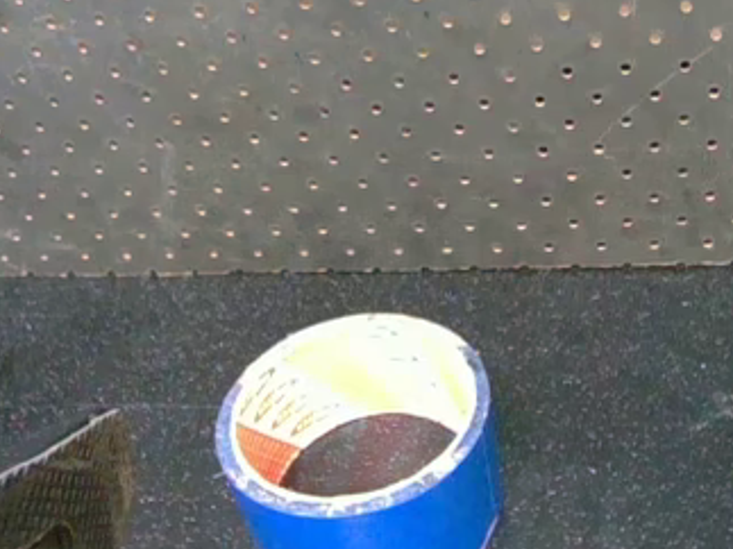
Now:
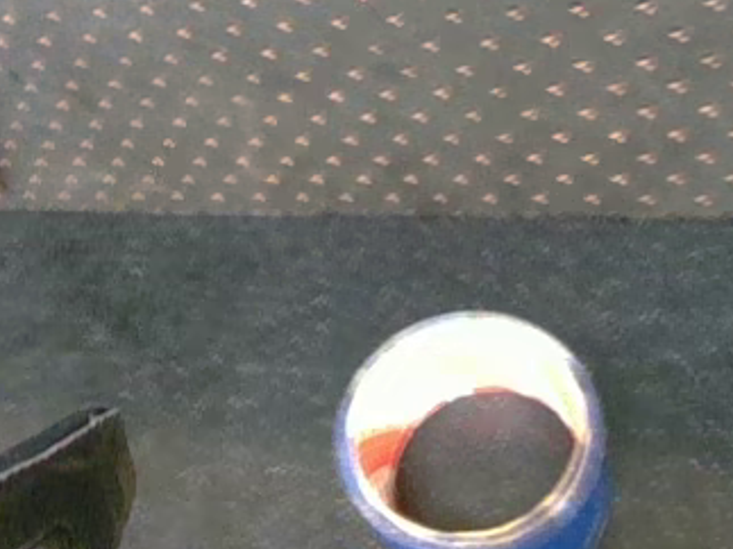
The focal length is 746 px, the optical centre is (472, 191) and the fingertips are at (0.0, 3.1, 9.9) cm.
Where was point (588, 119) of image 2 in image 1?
[490, 160]
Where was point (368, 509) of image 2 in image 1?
[246, 478]
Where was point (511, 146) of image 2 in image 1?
[419, 191]
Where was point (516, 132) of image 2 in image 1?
[423, 176]
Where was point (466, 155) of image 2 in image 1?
[375, 202]
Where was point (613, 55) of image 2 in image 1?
[510, 94]
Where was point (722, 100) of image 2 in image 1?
[611, 141]
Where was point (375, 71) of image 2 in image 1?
[294, 113]
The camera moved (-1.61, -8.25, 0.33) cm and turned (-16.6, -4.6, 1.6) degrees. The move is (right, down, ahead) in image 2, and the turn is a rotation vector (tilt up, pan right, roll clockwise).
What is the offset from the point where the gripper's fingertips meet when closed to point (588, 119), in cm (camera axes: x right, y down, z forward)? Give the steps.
Match in image 1: (490, 160)
Lens distortion: small
Without the rotation = (490, 160) rotated by (16.6, 4.6, -1.6) degrees = (549, -68)
Shift in y = -68 - 119 = -187 px
Pixels from centre = -68 - 191 = -259 px
Depth = (focal length * move down - pixels from centre * move ahead) / shift = (746 * (-8.25) - (-259) * 0.33) / (-187) = (-6154.5 - (-85.47)) / (-187) = -6069.03 / (-187) = 32.5 cm
Right of the camera = (x - centre x) * depth / focal length = (588 - 472) * 32.5 / 746 = 5.1 cm
Down from the camera = (y - centre y) * depth / focal length = (119 - 191) * 32.5 / 746 = -3.1 cm
Offset = (right, down, depth) - fingertips = (5.1, -3.1, 32.5) - (0.0, 3.1, 9.9) = (5.1, -6.2, 22.6) cm
Would the fingertips close on that exact spot? no
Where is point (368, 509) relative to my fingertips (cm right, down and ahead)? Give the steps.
Match in image 1: (246, 478)
Lens distortion: small
Without the rotation = (246, 478) rotated by (16.6, 4.6, -1.6) degrees = (327, 251)
Shift in y = 251 - 509 = -258 px
Pixels from centre = 251 - 191 = 60 px
Depth = (focal length * move down - pixels from centre * move ahead) / shift = (746 * (-8.25) - 60 * 0.33) / (-258) = (-6154.5 - 19.8) / (-258) = -6174.3 / (-258) = 23.9 cm
Right of the camera = (x - centre x) * depth / focal length = (368 - 472) * 23.9 / 746 = -3.3 cm
Down from the camera = (y - centre y) * depth / focal length = (509 - 191) * 23.9 / 746 = 10.2 cm
Offset = (right, down, depth) - fingertips = (-3.3, 10.2, 23.9) - (0.0, 3.1, 9.9) = (-3.3, 7.1, 14.0) cm
Would the fingertips close on that exact spot? no
